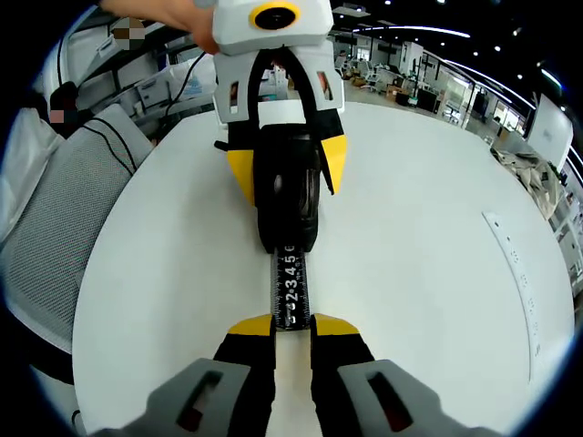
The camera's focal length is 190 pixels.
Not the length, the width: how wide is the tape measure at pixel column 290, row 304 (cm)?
2.3 centimetres
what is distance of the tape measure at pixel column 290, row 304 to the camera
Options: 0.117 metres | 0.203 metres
0.117 metres
